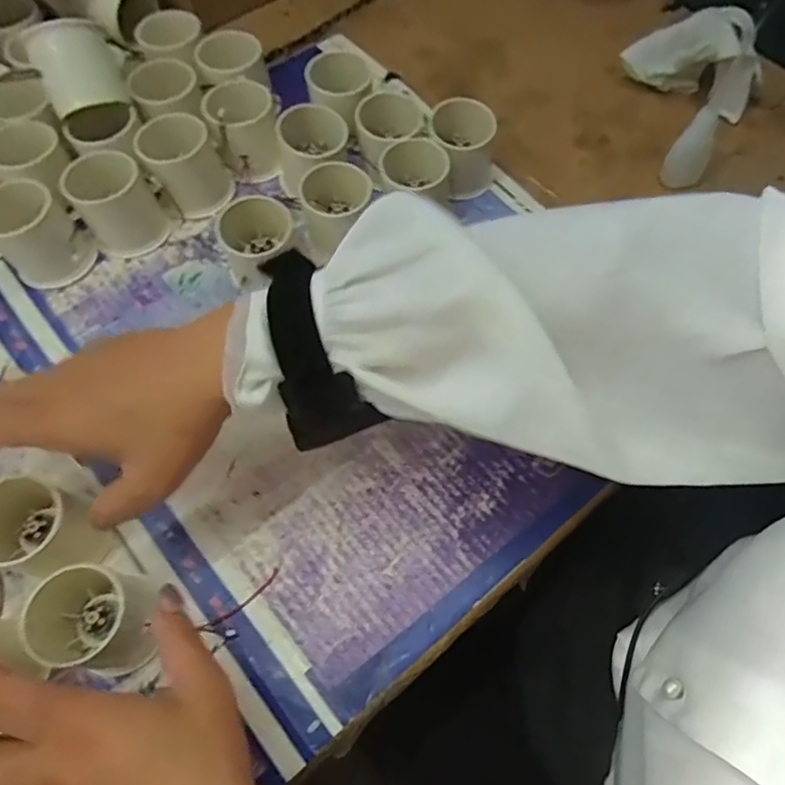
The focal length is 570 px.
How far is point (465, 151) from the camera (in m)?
0.428
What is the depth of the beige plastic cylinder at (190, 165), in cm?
42.9
